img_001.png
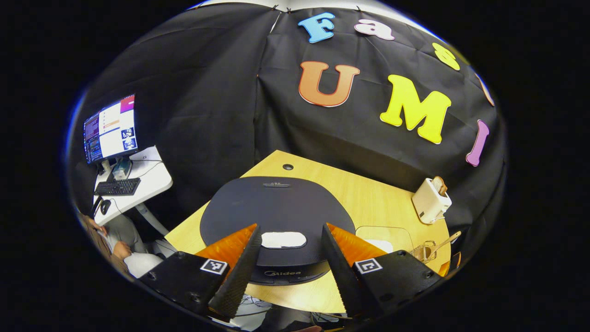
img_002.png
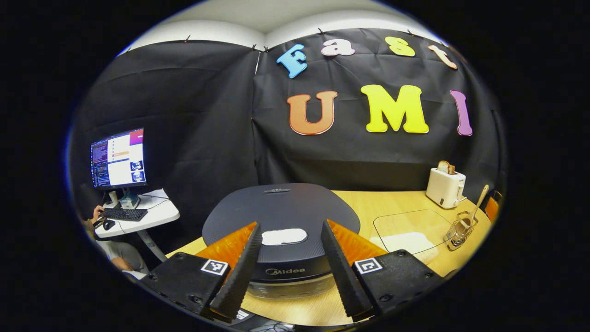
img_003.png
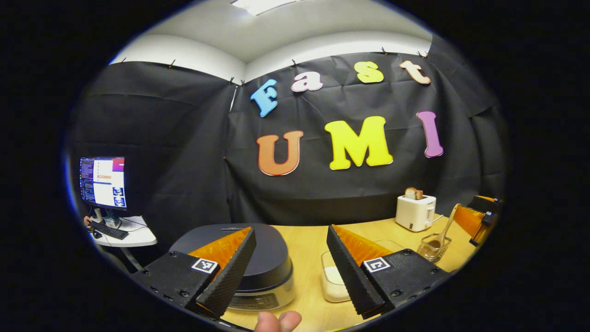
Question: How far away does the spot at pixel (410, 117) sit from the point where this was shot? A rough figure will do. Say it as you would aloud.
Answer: Fifty-three centimetres

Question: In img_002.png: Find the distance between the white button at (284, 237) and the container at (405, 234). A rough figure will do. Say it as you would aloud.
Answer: Thirty-eight centimetres

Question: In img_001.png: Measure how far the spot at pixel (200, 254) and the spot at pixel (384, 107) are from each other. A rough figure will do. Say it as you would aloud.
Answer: Seventy-four centimetres

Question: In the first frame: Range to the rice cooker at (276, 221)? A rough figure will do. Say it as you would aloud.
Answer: Eighteen centimetres

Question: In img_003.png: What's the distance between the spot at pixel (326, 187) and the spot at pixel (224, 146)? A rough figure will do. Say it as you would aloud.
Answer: Seventy-nine centimetres

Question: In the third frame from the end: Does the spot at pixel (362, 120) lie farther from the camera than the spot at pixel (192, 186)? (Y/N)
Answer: N

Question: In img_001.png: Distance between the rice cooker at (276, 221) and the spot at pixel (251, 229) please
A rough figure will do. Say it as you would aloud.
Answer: Five centimetres

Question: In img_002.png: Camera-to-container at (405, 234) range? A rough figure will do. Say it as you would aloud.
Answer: Twenty-eight centimetres

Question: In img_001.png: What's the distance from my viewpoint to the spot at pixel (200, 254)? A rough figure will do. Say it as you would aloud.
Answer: Seven centimetres

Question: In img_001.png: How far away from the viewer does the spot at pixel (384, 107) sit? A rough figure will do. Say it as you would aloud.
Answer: Fifty-one centimetres

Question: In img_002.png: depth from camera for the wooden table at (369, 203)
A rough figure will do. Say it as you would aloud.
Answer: Fifty-five centimetres

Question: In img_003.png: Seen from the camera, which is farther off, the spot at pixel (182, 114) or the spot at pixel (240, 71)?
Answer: The spot at pixel (240, 71)

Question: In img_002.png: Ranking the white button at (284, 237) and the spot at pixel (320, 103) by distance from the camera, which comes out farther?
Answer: The spot at pixel (320, 103)

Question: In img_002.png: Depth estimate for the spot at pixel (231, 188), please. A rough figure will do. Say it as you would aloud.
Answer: Ninety-three centimetres

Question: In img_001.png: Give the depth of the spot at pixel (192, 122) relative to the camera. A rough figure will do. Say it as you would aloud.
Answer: Sixty-five centimetres

